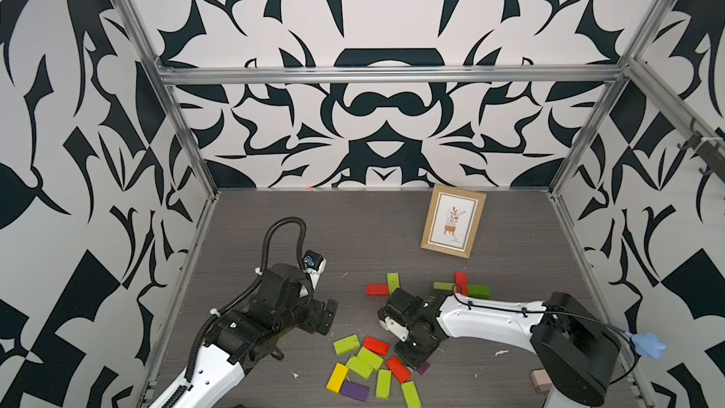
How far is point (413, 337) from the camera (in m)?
0.747
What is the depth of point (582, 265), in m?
1.097
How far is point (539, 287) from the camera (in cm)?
99.8
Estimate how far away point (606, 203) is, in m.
1.029
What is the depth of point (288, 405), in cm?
81.8
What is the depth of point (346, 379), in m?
0.844
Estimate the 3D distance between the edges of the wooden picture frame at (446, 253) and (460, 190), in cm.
18.8
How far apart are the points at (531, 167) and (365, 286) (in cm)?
70.4
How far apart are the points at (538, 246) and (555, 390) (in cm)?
64.5
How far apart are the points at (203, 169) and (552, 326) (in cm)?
108.1
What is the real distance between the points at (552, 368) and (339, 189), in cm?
91.6
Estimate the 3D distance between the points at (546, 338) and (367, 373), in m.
0.480
